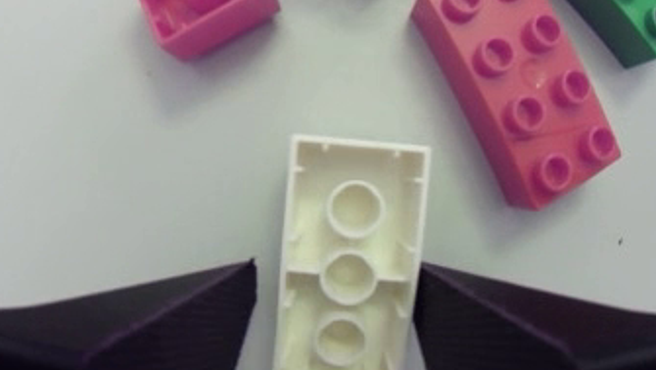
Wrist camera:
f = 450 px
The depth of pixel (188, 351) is 8.5 centimetres.
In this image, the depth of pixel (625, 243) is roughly 12.0 centimetres.
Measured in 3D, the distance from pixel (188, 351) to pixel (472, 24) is 10.0 centimetres.
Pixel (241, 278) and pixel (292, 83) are 5.6 centimetres apart.
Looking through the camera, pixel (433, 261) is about 12.2 centimetres away.
